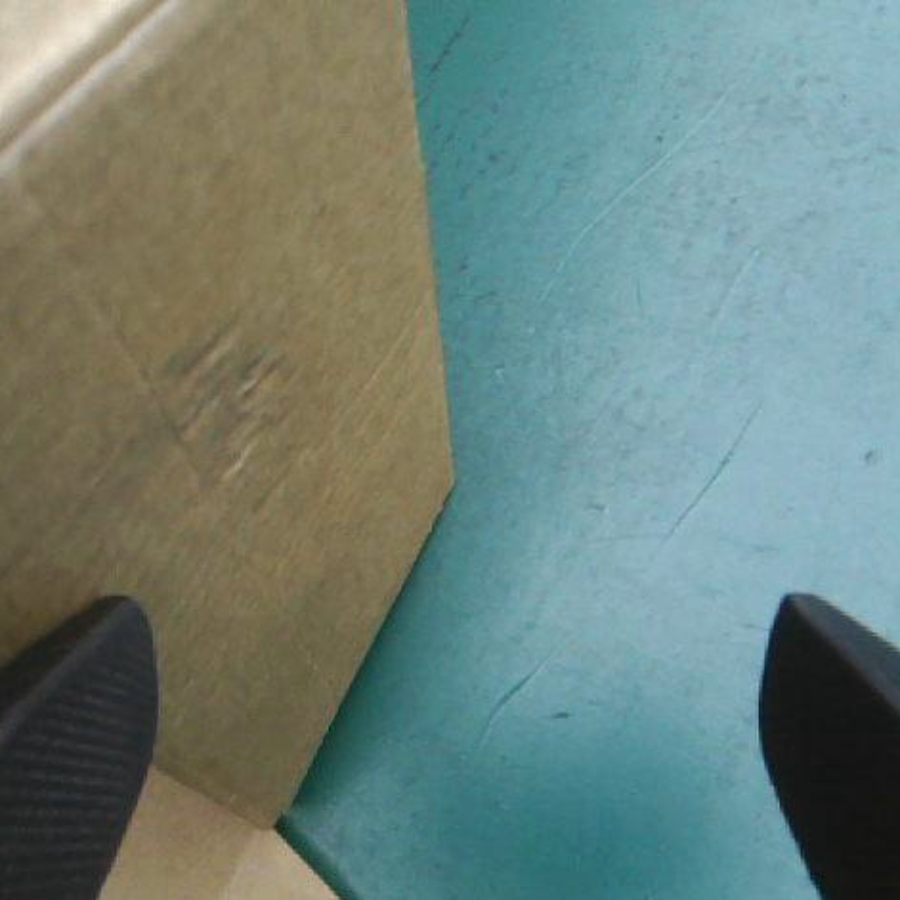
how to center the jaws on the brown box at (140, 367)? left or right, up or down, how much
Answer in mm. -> left 35 / up 41
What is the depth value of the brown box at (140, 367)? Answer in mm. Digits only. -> 106
